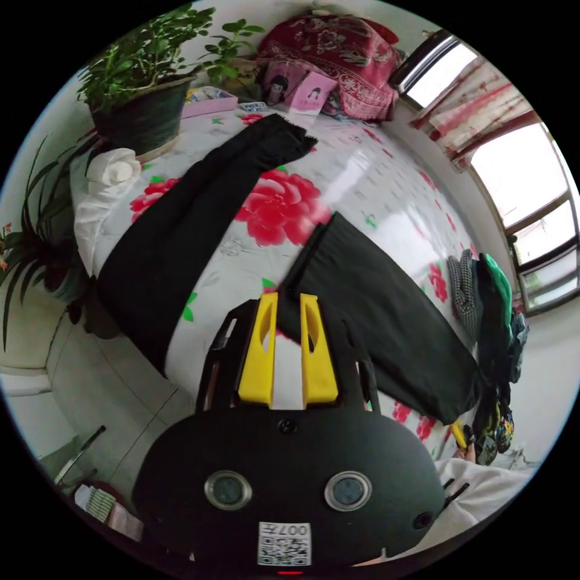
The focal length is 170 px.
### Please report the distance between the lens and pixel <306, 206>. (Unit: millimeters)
342

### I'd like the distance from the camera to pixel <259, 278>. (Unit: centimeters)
26.7

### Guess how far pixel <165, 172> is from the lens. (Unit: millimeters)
251

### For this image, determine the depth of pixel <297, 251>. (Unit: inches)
12.0

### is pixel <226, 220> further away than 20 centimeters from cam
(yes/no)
yes

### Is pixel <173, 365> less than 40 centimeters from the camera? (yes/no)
yes

